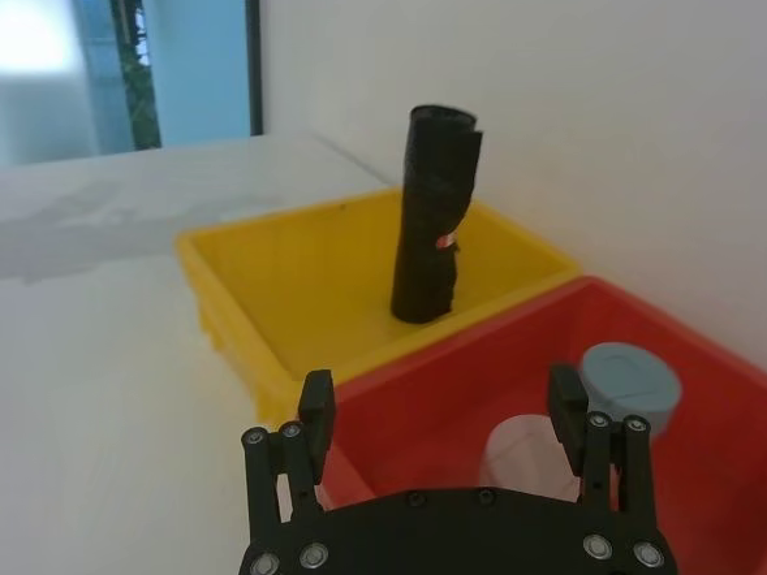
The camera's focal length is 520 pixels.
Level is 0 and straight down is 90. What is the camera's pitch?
35 deg
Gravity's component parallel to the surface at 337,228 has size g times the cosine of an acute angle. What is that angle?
8 deg
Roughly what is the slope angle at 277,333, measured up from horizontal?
1 deg
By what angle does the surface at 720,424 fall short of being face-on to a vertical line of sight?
86 deg
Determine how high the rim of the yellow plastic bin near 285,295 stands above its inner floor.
69 mm
